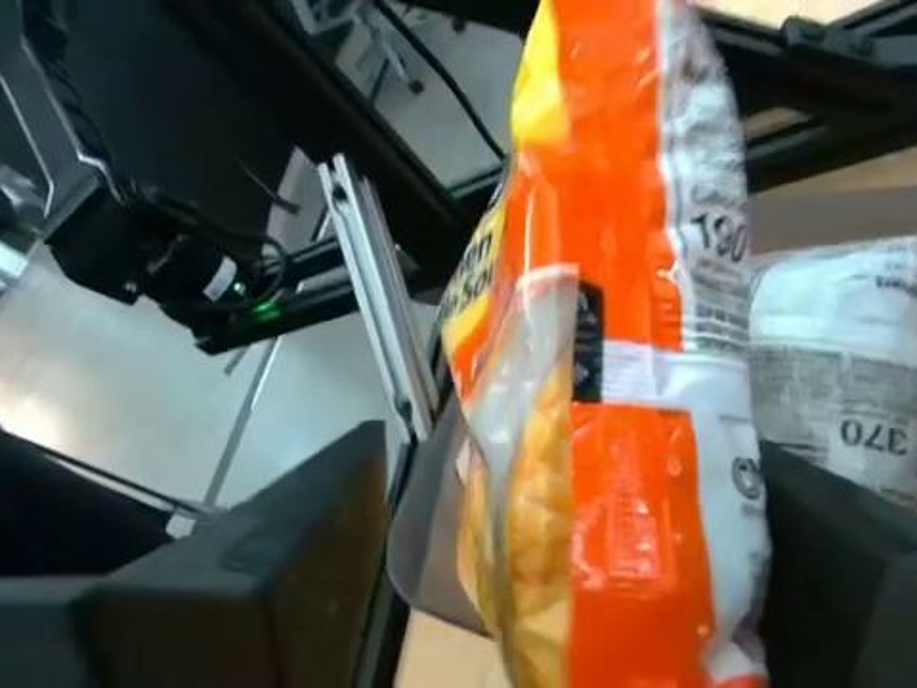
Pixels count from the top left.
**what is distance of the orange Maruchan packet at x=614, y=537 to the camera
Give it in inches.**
2.6

